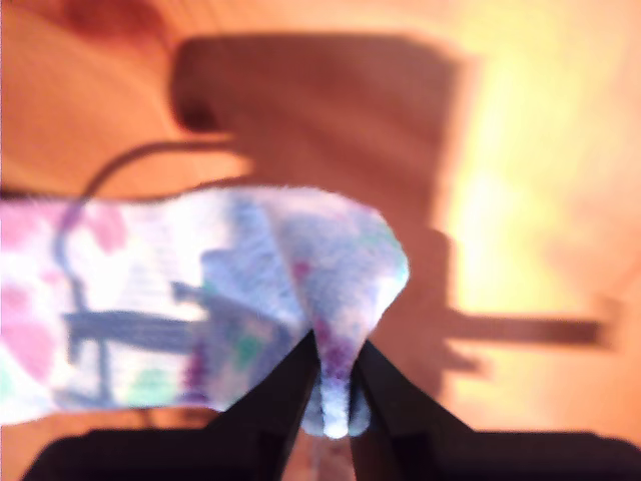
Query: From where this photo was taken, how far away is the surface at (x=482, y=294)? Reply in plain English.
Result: Depth: 6 inches.
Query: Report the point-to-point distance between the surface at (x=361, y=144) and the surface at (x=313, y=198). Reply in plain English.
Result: That's roughly 1 inch.
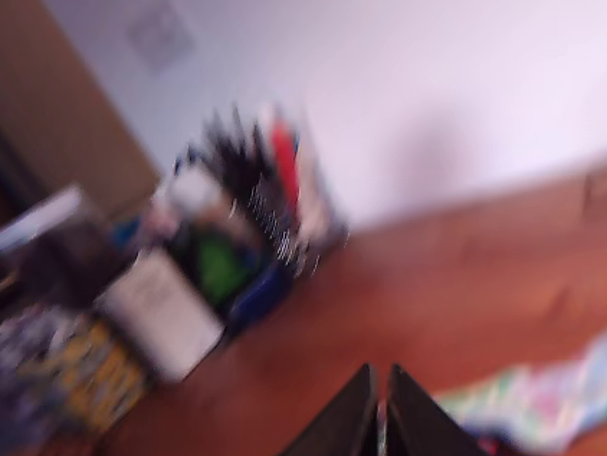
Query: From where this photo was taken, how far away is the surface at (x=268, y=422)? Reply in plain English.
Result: Depth: 26 inches.
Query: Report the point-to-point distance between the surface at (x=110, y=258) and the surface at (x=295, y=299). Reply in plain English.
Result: That's roughly 11 inches.
